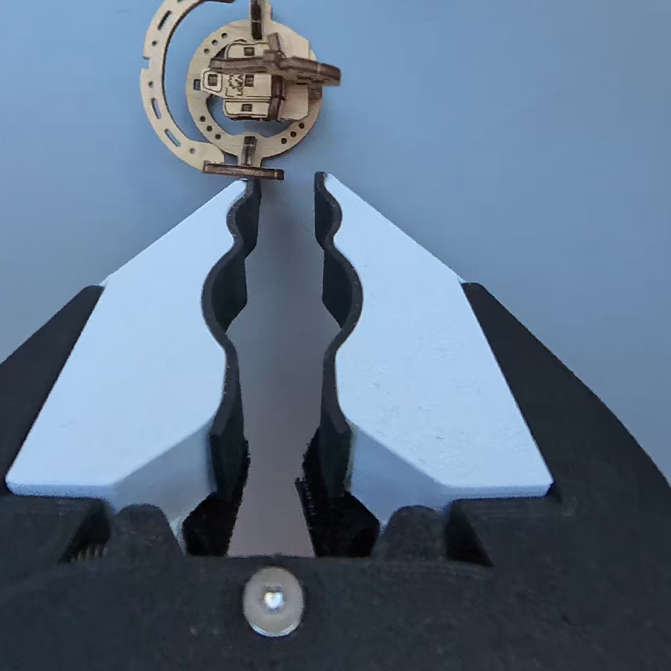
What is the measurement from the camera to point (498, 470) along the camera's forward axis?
0.235 feet

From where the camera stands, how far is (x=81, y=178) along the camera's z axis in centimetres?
15.5

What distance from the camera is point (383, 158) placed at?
159mm

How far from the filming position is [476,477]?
0.071 m

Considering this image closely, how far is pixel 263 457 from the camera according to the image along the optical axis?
0.599 ft

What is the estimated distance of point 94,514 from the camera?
2.58 inches

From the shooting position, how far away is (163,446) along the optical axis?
0.071 metres

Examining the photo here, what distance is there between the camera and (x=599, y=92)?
0.156m

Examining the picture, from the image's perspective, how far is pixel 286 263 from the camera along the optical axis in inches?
6.53

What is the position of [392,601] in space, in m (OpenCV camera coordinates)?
(0.005, 0.023, 0.057)
